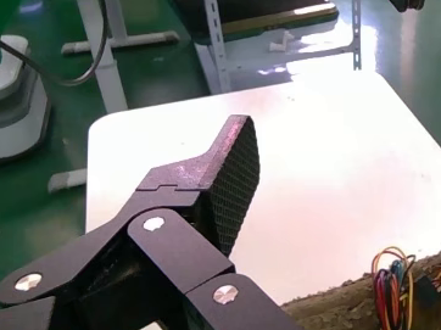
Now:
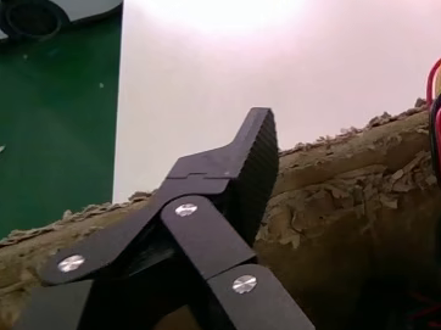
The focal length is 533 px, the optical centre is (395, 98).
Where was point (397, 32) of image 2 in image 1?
[320, 206]
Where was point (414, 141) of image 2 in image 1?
[363, 293]
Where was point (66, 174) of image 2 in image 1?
out of view
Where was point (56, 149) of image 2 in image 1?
out of view
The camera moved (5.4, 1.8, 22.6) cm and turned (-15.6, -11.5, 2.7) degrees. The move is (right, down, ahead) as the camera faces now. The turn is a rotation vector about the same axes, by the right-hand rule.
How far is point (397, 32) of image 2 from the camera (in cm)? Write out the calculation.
Same point in image 1: (320, 206)
Lens distortion: small
Without the rotation = (320, 206) rotated by (15.6, 11.5, -2.7) degrees = (430, 60)
Parallax in x = 430 - 397 = 33 px
Pixels from centre = 430 - 395 = 35 px
Depth = (focal length * move right - pixels from centre * move ahead) / parallax = (533 * 5.4 - 35 * 22.6) / 33 = (2878.2 - 791) / 33 = 2087.2 / 33 = 63.2 cm
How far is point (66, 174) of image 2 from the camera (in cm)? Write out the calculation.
Same point in image 1: out of view, so can't triangulate
Estimated depth ~ 141.7 cm
